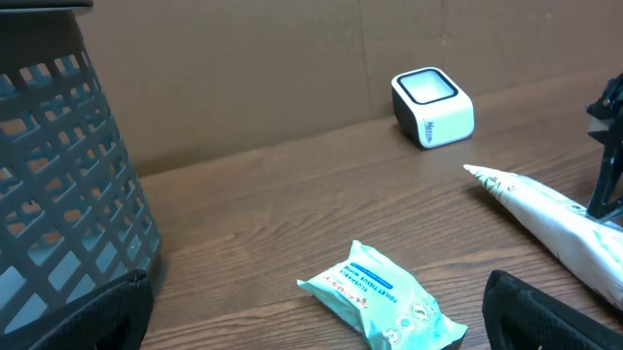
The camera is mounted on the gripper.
(1) lateral delta fingertips to the packet at (371, 292)
Give it in cm.
Solution: right by 4.6
(2) How far ahead along the tool axis is the cream Pantene tube from the TCP, in cm? Digits only.
Solution: 12.2
(3) i need the depth for the packet at (371, 292)
Give it in cm. Digits only.
Solution: 24.8
(4) Give the horizontal offset in the image from the fingertips to the cream Pantene tube. Give it in cm.
Solution: right by 20.7
